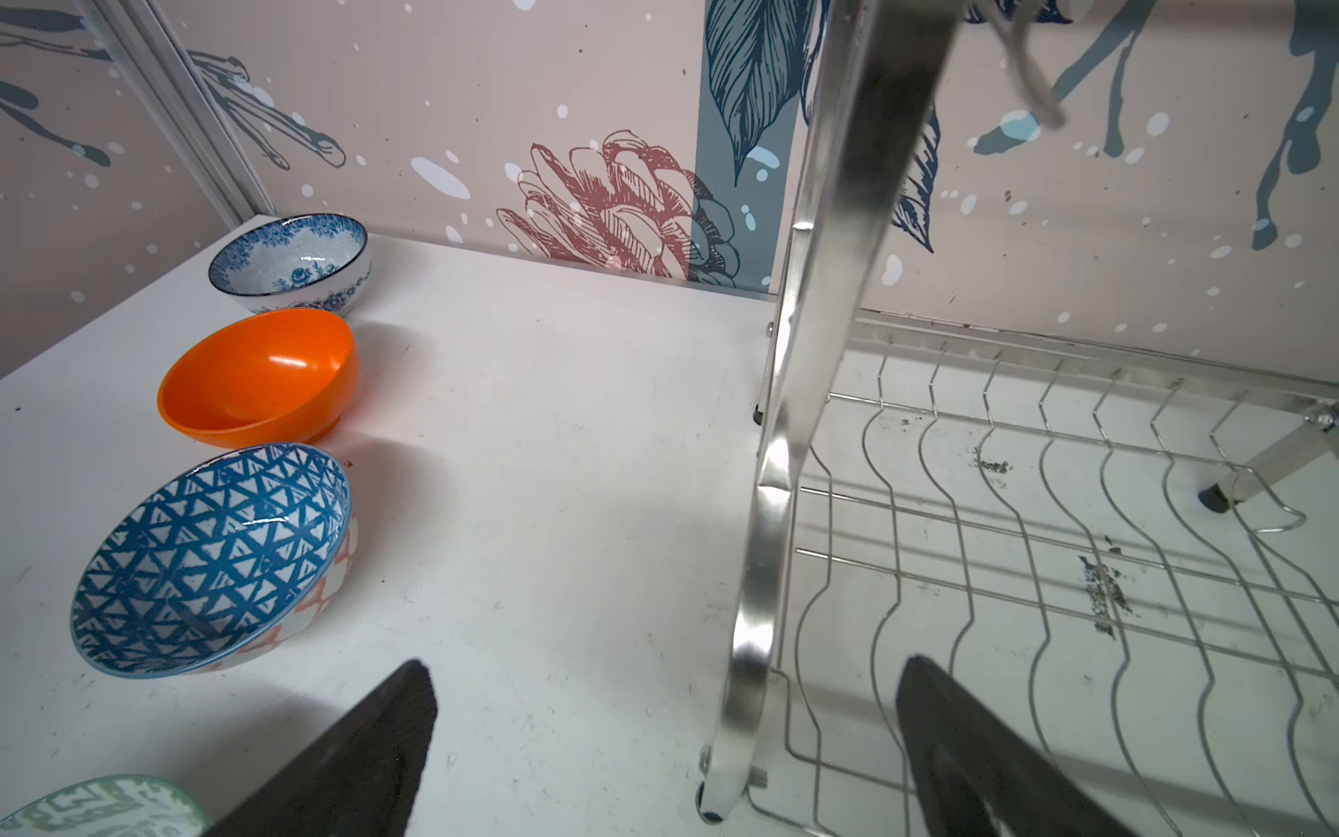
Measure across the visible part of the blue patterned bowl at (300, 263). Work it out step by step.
Actual span ≈ 12.6 cm
Opposite edges: (212, 261), (370, 265)
Apparent span = sqrt((370 - 212)^2 + (265 - 261)^2) = 158 px
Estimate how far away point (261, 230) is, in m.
0.420
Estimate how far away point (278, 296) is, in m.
0.364
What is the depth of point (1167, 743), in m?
0.237
